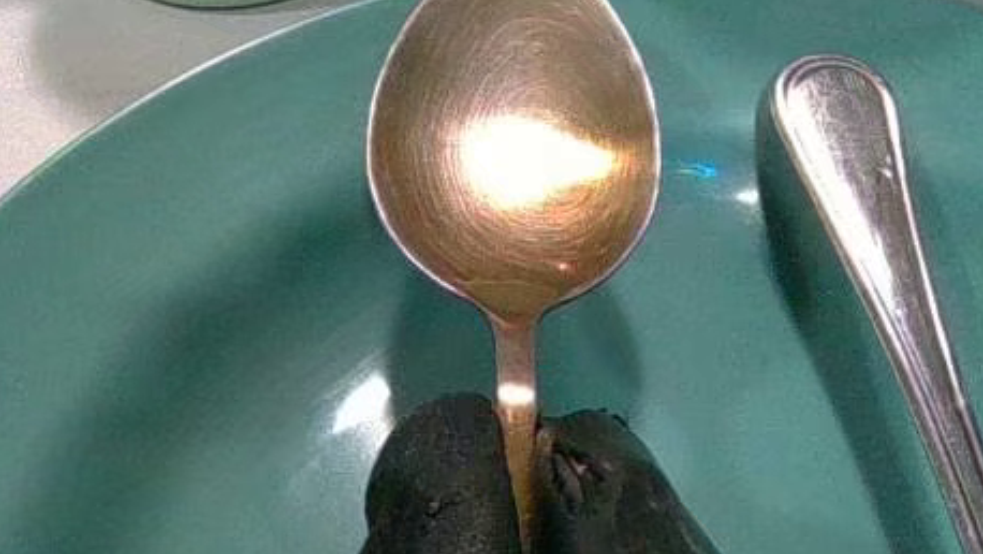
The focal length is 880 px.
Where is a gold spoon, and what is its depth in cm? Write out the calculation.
Location: (509, 127)
Edges: (433, 277), (658, 177)
Size in pixels = √((658 - 433)² + (277 - 177)²) = 246 px
Real size ≈ 3.2 cm
Depth = focal length × real size / size in pixels = 880 × 3.2 / 246 = 11.4 cm
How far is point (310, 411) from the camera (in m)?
0.13
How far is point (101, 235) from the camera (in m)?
0.12
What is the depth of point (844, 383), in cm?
13.1
